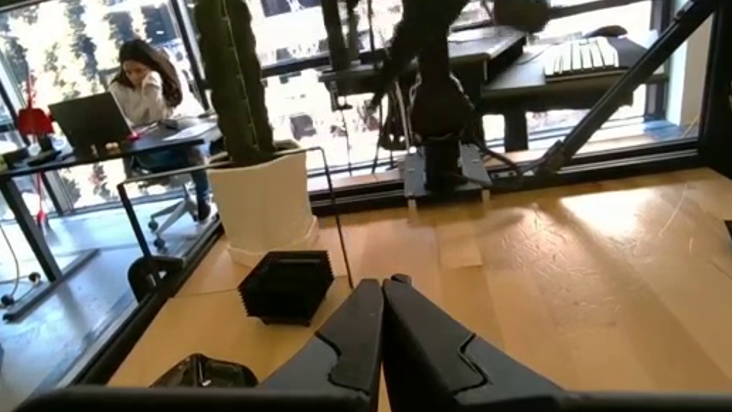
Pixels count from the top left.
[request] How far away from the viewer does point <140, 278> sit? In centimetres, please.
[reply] about 60.2 centimetres
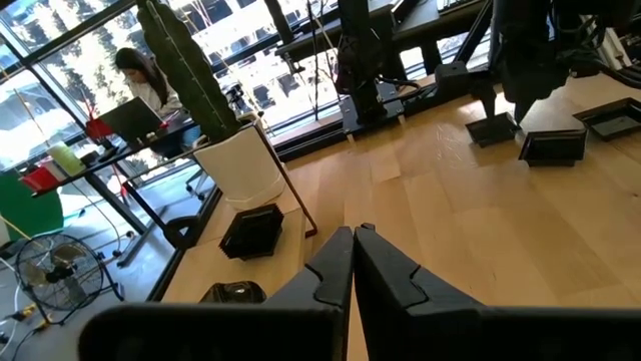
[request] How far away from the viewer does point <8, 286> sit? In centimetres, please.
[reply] about 306.2 centimetres
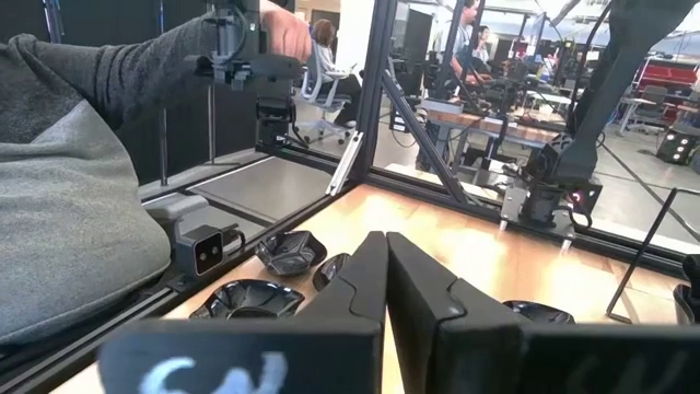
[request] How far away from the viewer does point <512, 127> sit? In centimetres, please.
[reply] about 172.4 centimetres
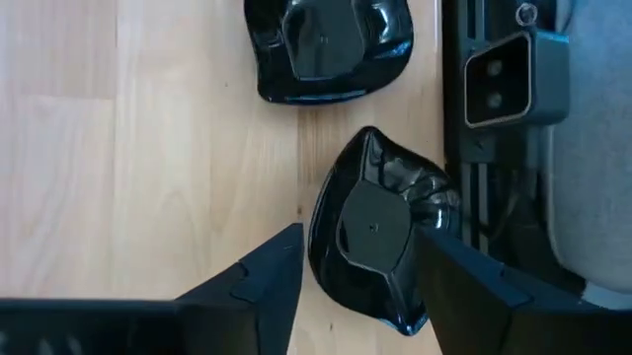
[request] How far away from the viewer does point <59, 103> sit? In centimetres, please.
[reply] about 14.7 centimetres
